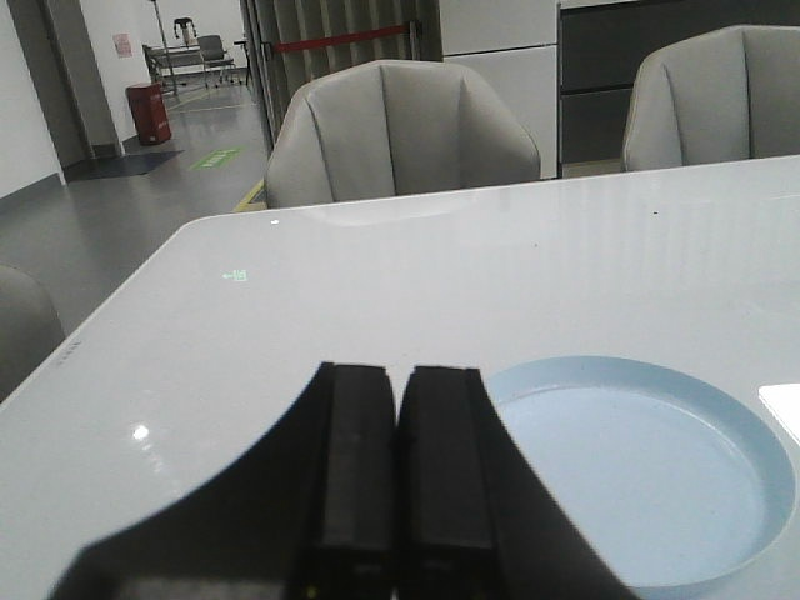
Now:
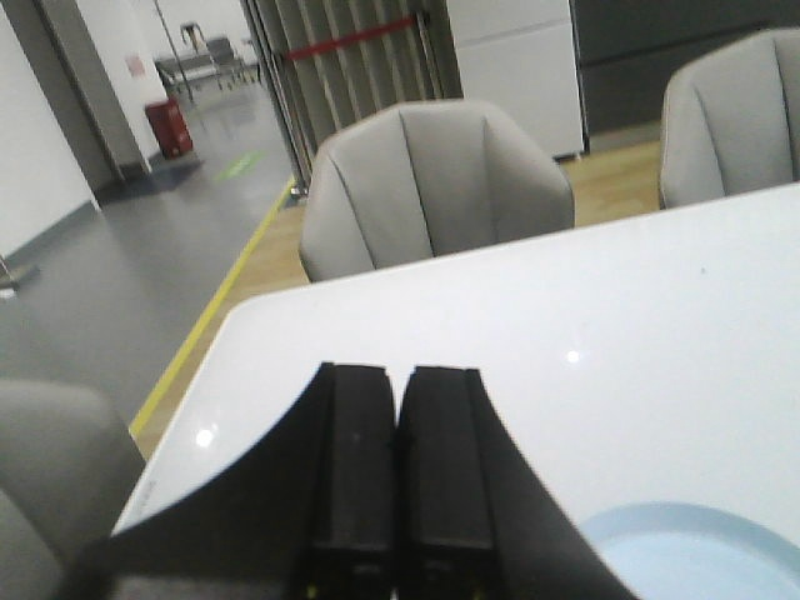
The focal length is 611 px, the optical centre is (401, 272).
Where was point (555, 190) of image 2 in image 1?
[524, 157]
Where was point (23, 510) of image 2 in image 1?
out of view
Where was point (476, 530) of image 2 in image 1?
on the gripper
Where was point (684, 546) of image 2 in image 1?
[611, 394]
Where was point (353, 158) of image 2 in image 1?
[328, 103]
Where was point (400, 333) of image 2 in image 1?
[355, 244]
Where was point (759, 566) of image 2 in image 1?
[684, 411]
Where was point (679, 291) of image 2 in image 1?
[632, 223]
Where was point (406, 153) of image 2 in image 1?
[383, 108]
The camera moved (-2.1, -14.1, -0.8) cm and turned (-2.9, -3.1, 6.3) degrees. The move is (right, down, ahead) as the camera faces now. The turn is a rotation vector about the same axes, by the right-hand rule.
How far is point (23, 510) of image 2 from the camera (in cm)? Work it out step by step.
In image 1: out of view, so can't triangulate
Estimated depth ≈ 65.3 cm
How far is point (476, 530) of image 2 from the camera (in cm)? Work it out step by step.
In image 1: it moves with the camera, so can't triangulate
Estimated depth ≈ 7.3 cm
